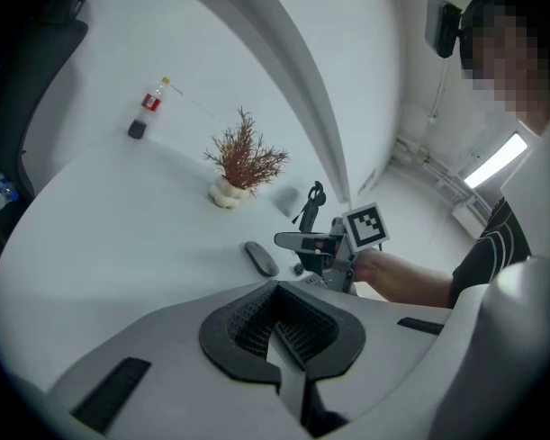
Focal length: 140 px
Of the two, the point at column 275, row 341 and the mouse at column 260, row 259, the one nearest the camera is the point at column 275, row 341.
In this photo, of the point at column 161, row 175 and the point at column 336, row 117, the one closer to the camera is the point at column 161, row 175.
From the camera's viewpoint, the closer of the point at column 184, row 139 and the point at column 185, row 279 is the point at column 185, row 279.
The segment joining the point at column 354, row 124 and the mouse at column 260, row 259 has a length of 47.7 inches.
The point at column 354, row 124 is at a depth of 33.6 inches.
